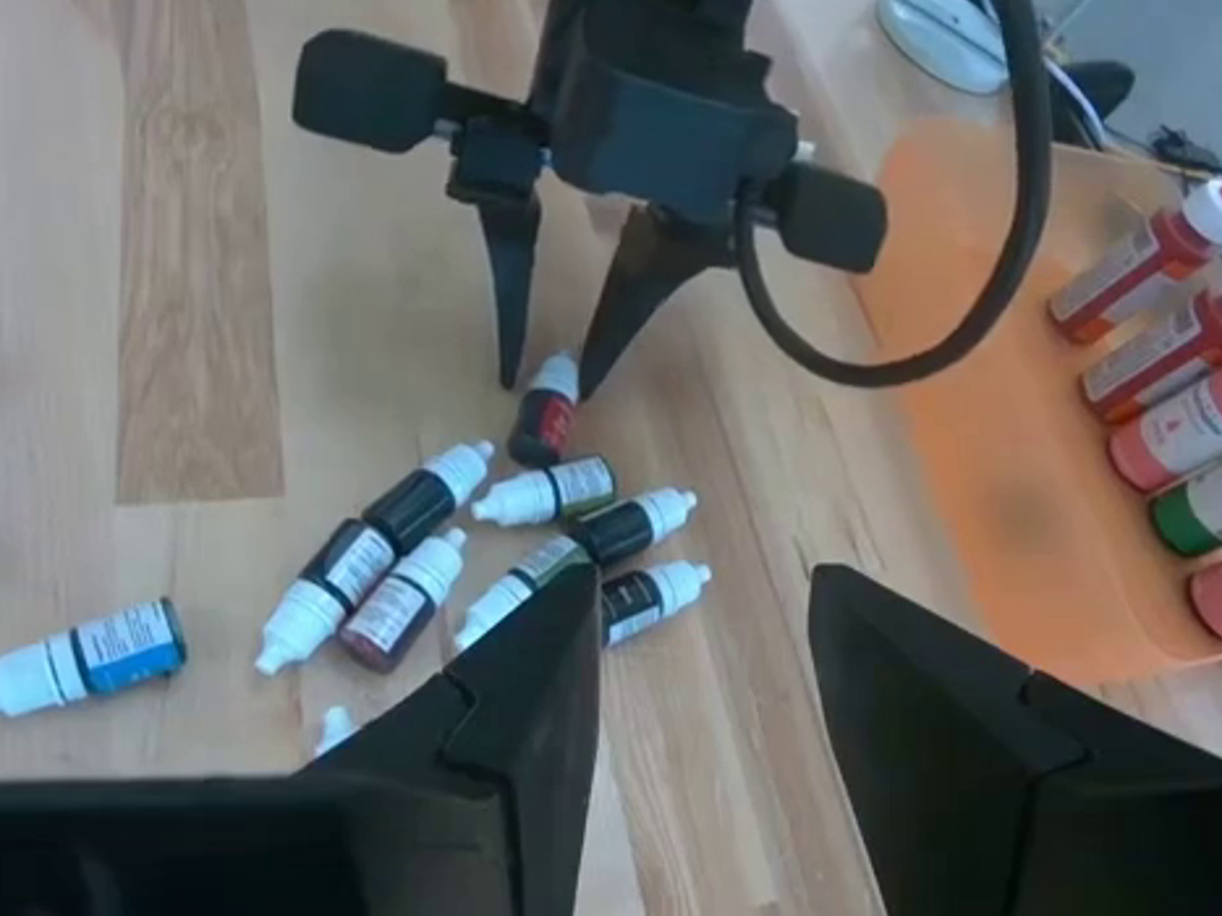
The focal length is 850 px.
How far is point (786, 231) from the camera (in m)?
0.27
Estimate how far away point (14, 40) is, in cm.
30.6
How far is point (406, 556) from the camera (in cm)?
25.4
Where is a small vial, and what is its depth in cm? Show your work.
Location: (113, 652)
Opposite edges: (58, 634), (80, 699)
Size in the image = sqrt((80 - 58)^2 + (699 - 634)^2) = 69 px
Actual size: about 1.7 cm
Depth = focal length * actual size / size in the image = 850 * 1.7 / 69 = 20.9 cm
